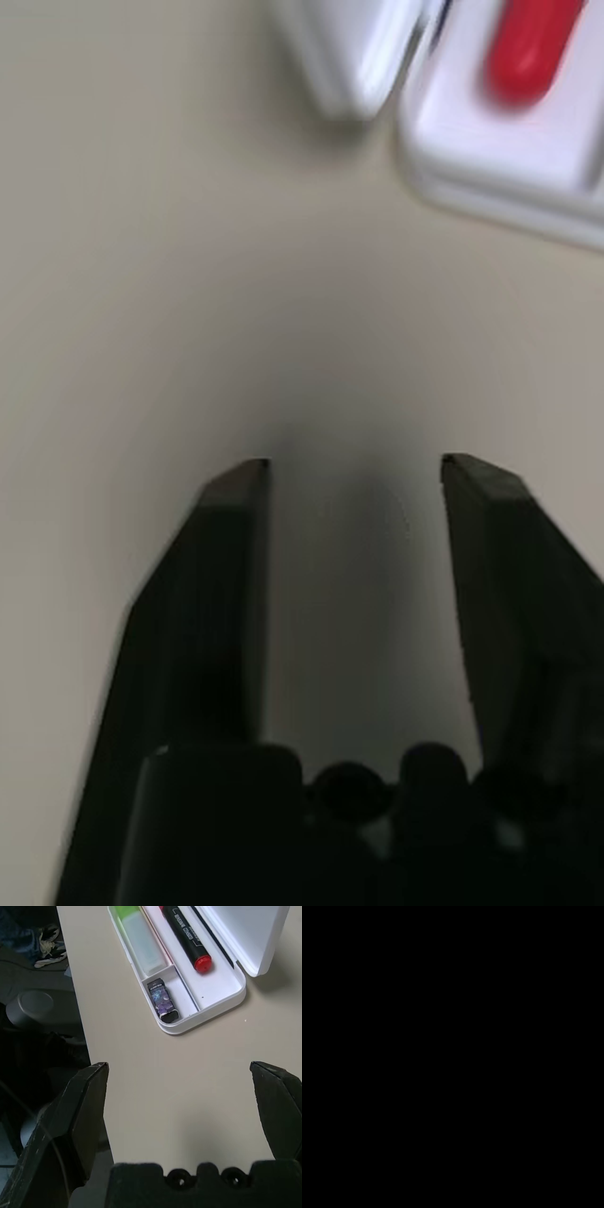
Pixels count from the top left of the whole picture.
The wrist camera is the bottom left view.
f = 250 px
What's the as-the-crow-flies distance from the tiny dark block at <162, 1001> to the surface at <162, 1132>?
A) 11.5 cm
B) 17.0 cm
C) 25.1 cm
A

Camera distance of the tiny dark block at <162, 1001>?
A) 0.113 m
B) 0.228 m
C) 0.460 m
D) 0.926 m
B

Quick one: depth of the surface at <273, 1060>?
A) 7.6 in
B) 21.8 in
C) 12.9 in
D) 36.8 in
A

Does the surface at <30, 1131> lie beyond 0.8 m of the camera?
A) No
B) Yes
A

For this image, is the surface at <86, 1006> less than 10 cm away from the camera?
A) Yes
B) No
B

